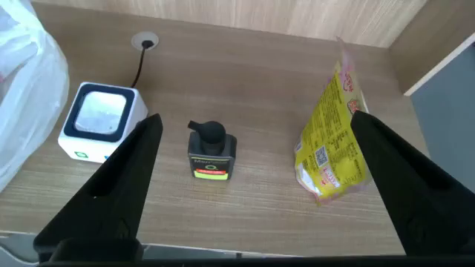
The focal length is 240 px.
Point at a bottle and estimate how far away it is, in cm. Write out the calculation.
Position in the image: (211, 144)
Opposite edges: (188, 150), (235, 150)
Size in the image = 235 - 188 = 47 px
Actual size ~ 6.1 cm
Depth = focal length * actual size / size in the image = 240 * 6.1 / 47 = 31.1 cm
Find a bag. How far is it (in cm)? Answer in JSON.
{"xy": [33, 65], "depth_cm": 34.8}
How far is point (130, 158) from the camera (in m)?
0.090
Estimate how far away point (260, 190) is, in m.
0.399
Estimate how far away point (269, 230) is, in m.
0.373
